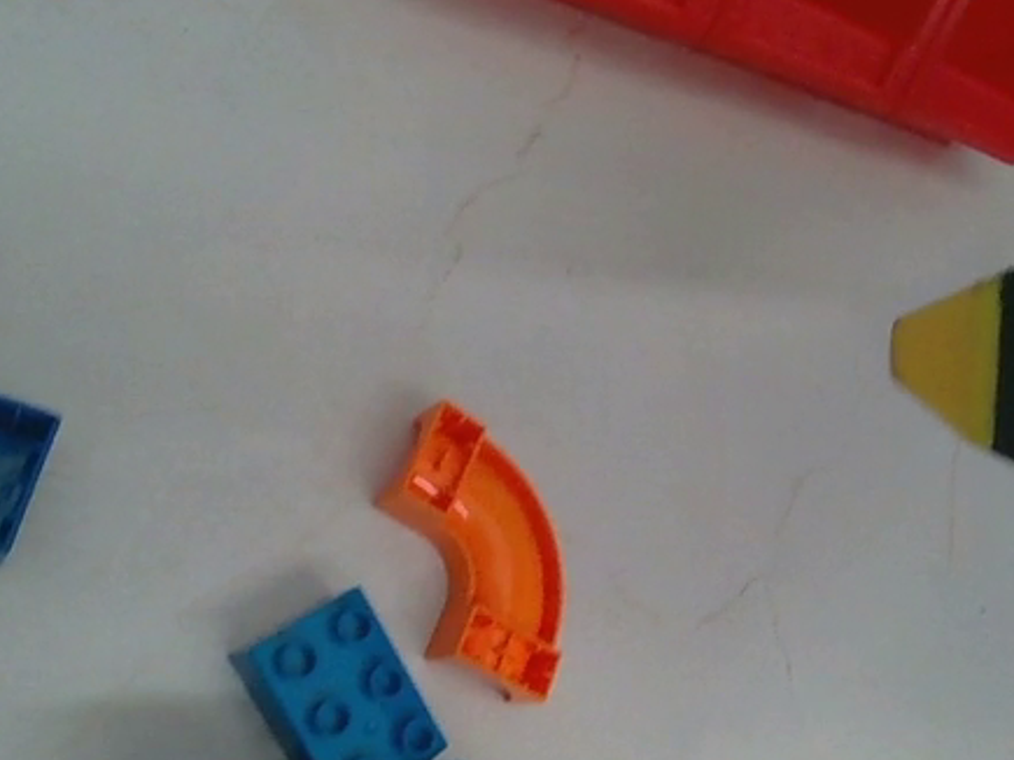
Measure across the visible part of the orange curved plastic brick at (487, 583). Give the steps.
Actual size ≈ 8.4 cm
Opposite edges: (430, 409), (526, 699)
Size in the image = sqrt((526 - 430)^2 + (699 - 409)^2) = 305 px
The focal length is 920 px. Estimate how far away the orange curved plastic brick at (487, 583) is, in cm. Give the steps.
Depth = focal length * actual size / size in the image = 920 * 8.4 / 305 = 25.3 cm
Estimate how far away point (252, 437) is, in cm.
24.1
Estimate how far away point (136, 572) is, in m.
0.217
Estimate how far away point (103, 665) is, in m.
0.209
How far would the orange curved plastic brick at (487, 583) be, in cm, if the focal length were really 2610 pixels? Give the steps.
Depth = focal length * actual size / size in the image = 2610 * 8.4 / 305 = 71.9 cm
